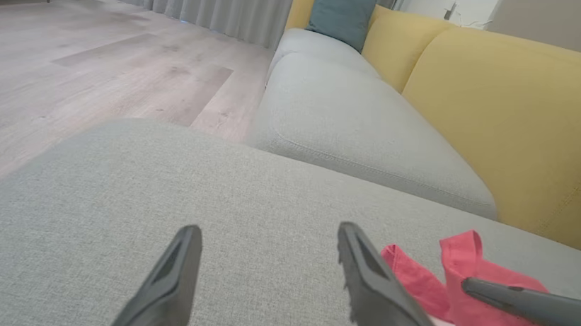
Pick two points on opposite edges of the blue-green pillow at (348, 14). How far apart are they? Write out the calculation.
Physical span ~ 42.4 cm
Opposite edges: (314, 3), (368, 21)
Apparent span = sqrt((368 - 314)**2 + (21 - 3)**2) = 57 px
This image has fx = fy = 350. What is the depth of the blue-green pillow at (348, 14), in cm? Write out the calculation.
Distance from the camera = focal length * physical span / apparent span = 350 * 42.4 / 57 = 260.4 cm
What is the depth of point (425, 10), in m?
2.475
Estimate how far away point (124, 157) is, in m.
0.402
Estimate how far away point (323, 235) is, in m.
0.363
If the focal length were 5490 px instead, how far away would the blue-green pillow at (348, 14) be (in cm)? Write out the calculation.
Distance from the camera = focal length * physical span / apparent span = 5490 * 42.4 / 57 = 4083.8 cm
